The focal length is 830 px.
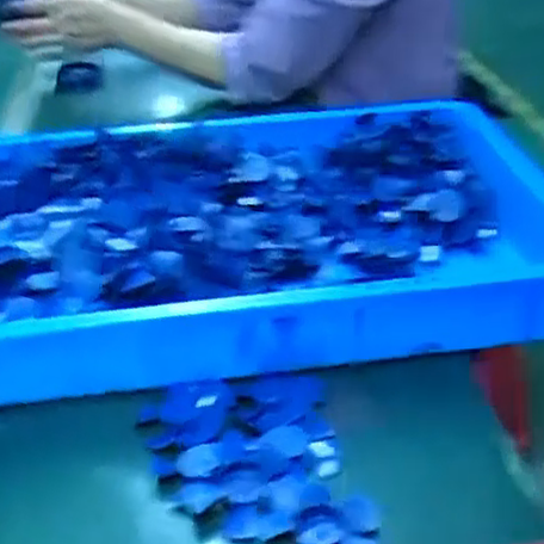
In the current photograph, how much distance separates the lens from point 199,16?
4.830 ft

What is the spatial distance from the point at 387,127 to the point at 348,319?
0.320 m

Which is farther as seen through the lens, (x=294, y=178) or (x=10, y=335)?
(x=294, y=178)

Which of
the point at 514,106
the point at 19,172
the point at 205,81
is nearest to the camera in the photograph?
the point at 19,172

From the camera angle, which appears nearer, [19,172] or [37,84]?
[19,172]

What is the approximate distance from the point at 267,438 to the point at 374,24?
0.756 metres

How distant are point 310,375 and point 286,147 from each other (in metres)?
0.327

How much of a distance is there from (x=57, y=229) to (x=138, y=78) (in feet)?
1.941

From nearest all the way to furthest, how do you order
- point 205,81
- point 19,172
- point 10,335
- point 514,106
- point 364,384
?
point 10,335 < point 364,384 < point 19,172 < point 205,81 < point 514,106

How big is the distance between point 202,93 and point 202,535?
84.4 cm

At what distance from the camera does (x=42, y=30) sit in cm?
129.0

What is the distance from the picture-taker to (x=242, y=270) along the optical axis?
739 mm

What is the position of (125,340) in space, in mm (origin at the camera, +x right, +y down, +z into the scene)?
(-104, 49, 592)

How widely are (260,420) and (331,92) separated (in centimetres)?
78.0

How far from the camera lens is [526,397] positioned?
1779 millimetres

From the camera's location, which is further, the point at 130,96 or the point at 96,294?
the point at 130,96

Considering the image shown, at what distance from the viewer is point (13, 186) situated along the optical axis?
782 mm

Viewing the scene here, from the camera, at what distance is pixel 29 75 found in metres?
1.295

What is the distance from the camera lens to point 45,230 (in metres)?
0.726

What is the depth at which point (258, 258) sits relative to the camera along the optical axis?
28.86 inches

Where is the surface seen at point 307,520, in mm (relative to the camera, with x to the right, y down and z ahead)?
(22, 155, 507)

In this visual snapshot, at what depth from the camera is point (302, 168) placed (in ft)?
2.855

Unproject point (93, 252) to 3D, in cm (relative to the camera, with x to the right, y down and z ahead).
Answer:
(-15.5, -1.7, 72.6)
